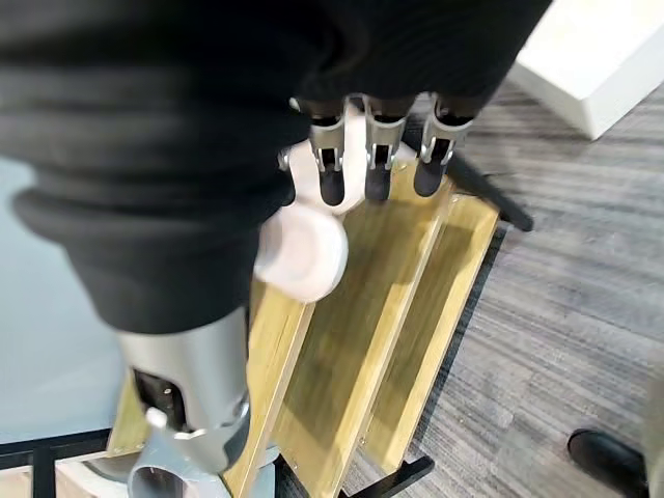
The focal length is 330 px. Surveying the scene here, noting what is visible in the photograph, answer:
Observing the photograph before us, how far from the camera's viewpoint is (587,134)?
21.07 inches

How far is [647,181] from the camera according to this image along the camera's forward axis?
0.486m

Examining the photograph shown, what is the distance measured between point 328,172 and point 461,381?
1.998 feet

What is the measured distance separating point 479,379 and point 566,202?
0.352 meters

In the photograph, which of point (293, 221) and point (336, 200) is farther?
point (293, 221)

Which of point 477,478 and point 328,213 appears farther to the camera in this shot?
point 477,478

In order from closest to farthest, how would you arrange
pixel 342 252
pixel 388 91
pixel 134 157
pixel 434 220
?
pixel 134 157 → pixel 388 91 → pixel 342 252 → pixel 434 220

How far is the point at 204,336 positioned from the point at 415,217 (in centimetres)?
42.0

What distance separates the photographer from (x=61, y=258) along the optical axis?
0.371 metres

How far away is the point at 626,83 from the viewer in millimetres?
451

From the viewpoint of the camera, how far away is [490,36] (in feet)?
0.204

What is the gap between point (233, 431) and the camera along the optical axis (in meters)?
0.075

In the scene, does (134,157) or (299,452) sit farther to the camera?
(299,452)

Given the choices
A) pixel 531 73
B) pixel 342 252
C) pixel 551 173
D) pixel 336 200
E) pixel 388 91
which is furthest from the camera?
pixel 551 173

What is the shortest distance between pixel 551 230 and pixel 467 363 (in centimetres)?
28.7

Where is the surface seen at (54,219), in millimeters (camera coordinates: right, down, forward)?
(-37, -6, 45)

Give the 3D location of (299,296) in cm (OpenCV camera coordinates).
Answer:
(-1.6, 2.8, 28.9)

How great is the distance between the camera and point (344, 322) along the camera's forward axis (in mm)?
504

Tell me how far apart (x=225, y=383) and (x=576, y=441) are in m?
0.635

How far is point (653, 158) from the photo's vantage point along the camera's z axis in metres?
0.485

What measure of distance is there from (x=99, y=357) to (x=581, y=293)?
734 mm

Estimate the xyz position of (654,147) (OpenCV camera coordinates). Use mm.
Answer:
(520, -180, 485)

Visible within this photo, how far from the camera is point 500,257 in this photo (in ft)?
2.038
